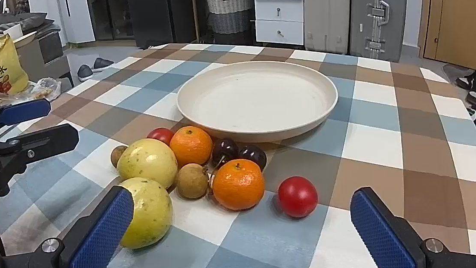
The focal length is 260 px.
Operator: Not the length, the width: how wide is the red tomato in centimeters? Digits only.
Robot: 3.6
Operator: What's farther from the viewpoint: the cream plate or the red tomato?
Robot: cream plate
Operator: What's the distance to the brown longan from the camera position in centimeters? Digits only.
Robot: 23.3
